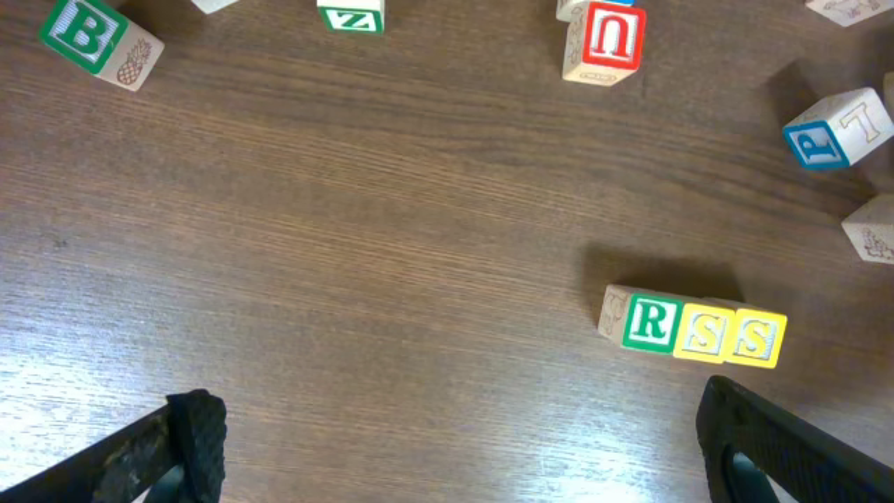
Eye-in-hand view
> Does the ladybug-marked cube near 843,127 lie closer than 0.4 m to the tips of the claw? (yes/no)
yes
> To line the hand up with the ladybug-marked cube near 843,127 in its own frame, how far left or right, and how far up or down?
0.211 m right, 0.027 m up
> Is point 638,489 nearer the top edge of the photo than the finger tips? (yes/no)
no
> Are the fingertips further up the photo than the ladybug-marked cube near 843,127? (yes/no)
no
